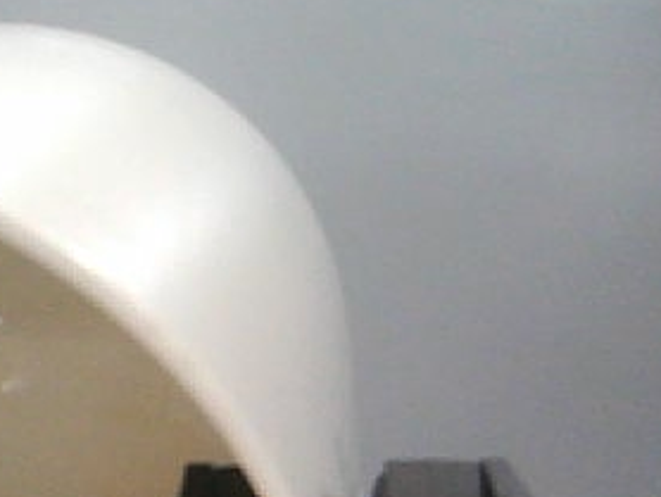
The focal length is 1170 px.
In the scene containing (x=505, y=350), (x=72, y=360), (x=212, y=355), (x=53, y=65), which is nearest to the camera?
(x=212, y=355)

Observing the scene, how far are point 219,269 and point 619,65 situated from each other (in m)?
1.458

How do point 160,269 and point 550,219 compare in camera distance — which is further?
point 550,219

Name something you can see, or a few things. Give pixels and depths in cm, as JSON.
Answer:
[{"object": "white bin", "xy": [63, 193], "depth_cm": 9.7}]

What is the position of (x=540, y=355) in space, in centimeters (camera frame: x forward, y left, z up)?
(125.8, -22.5, -11.5)

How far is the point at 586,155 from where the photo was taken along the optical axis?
1409 mm

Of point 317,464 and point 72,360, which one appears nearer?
point 317,464

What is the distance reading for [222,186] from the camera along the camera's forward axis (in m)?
0.122

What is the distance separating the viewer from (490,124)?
1439 mm

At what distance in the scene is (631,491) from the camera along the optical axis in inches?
46.66

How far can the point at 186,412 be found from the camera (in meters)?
0.169

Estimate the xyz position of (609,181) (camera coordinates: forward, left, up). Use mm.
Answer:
(1387, -330, 79)

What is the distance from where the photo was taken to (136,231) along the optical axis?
101mm

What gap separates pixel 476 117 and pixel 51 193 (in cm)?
137.2

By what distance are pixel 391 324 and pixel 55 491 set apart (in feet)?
3.627

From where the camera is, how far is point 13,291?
0.551 ft

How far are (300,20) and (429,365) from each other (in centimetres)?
54.1

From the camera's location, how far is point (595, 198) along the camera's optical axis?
1.373 metres
